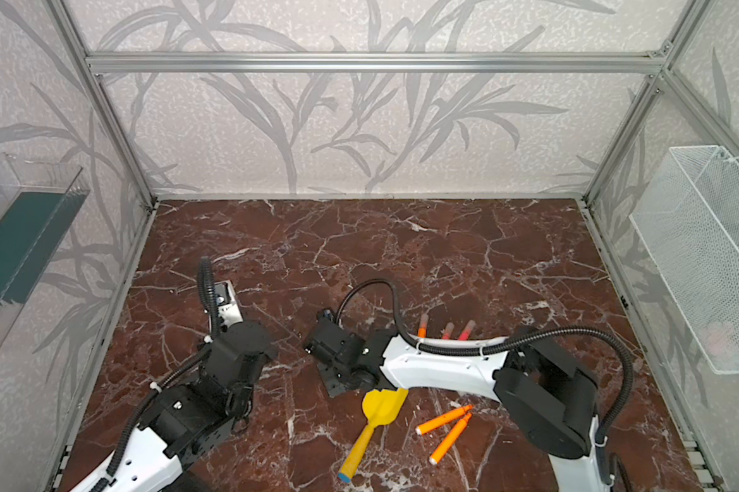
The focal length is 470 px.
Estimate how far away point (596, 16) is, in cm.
92.7
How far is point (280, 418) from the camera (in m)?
0.875
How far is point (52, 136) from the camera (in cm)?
89.6
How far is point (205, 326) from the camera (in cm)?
99.5
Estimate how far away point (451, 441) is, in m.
0.838
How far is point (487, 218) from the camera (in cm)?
119.9
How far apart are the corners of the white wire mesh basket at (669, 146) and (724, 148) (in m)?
0.093
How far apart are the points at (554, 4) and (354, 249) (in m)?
0.658
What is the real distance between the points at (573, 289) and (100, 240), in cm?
108.9
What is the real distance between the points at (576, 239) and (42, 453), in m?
1.235
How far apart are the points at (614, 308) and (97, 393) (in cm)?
109.7
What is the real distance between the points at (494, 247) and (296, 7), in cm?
70.0
